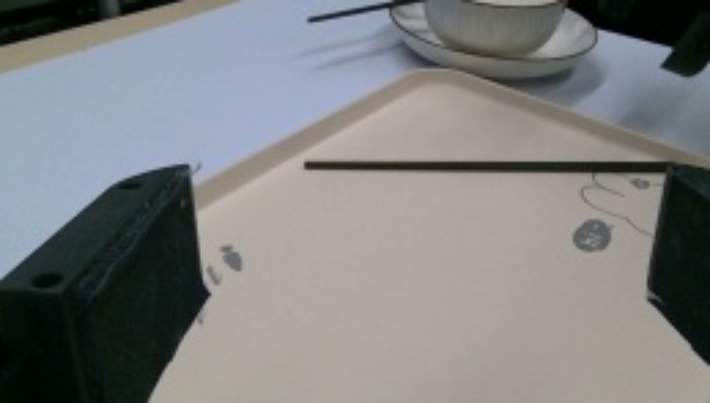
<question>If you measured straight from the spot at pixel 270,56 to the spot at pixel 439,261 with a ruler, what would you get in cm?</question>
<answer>They're about 27.4 cm apart.</answer>
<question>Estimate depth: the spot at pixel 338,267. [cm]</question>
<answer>Roughly 29.2 cm from the viewpoint.</answer>
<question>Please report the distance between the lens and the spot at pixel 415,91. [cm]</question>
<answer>Roughly 45.2 cm.</answer>
